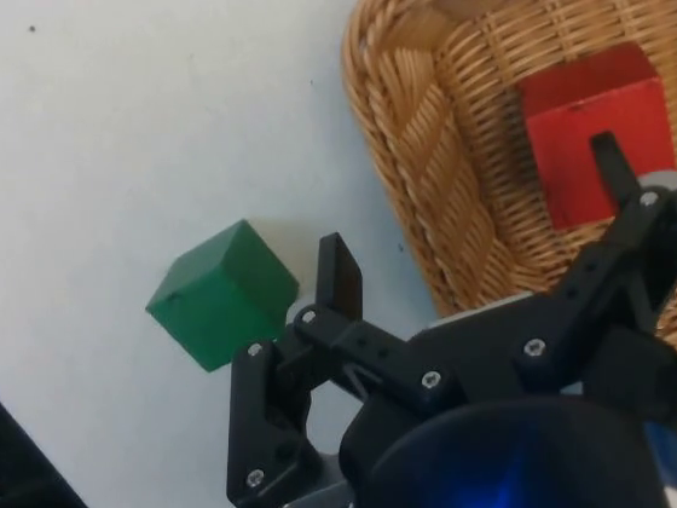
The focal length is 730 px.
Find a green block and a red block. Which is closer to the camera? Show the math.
Green block: at (218, 307), depth ~ 35.7 cm
Red block: at (594, 120), depth ~ 26.3 cm
Comparison: 26.3 < 35.7
Answer: red block
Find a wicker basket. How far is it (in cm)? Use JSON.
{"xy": [444, 178], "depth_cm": 31.8}
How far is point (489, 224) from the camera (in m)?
0.352
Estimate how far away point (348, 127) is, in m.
0.350
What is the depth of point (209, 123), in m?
0.357
